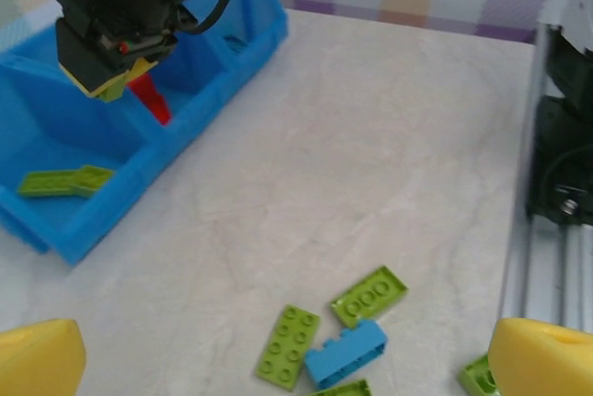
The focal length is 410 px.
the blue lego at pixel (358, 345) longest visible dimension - 2.5 inches
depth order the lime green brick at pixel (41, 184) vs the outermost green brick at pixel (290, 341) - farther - the lime green brick
